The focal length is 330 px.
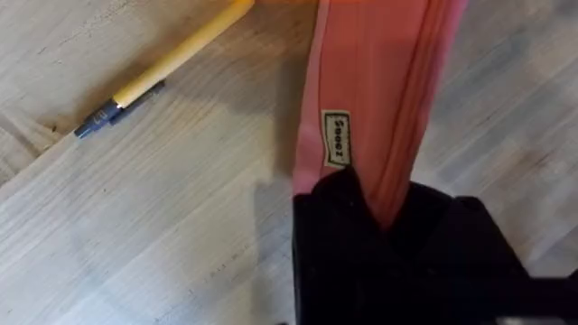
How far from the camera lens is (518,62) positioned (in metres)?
0.263

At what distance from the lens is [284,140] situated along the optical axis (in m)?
0.241

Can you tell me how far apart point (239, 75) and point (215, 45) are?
0.082ft

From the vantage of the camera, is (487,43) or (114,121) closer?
(114,121)

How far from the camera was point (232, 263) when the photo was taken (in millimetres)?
248

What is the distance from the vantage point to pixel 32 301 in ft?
0.751

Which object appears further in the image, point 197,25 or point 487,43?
point 487,43

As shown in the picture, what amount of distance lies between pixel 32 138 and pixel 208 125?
0.369 feet

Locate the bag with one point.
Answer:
[370, 82]

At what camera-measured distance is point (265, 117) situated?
236mm

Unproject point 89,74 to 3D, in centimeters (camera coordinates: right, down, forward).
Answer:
(-12.8, -5.9, 21.4)

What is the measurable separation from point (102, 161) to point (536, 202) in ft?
1.146

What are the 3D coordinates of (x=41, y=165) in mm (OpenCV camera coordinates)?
(-161, 0, 217)

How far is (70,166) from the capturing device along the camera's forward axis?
0.722 feet

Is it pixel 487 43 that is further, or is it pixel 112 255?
pixel 487 43

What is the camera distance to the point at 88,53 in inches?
8.35

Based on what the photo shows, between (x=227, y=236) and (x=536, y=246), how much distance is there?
0.270 m

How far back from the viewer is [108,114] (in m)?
0.211
